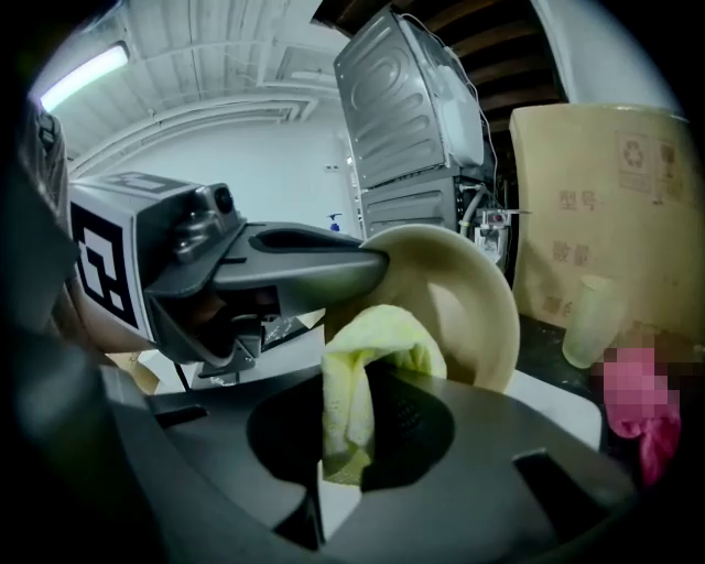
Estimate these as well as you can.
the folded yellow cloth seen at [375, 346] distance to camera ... 0.06 meters
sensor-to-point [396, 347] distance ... 0.06 meters
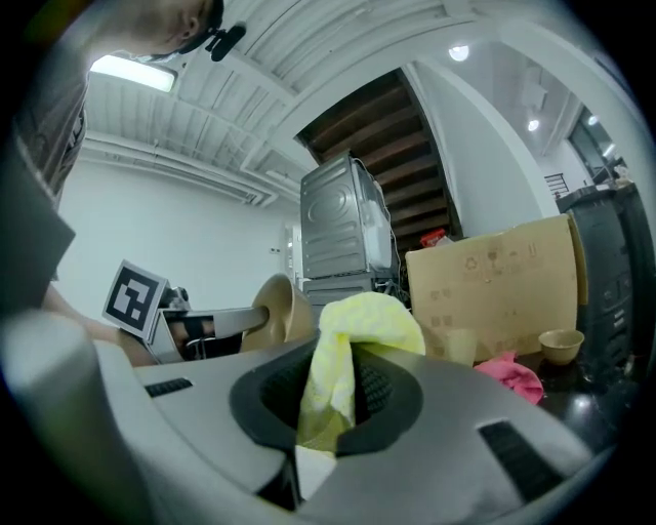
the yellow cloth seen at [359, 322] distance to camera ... 0.08 meters
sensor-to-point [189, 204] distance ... 1.57 meters
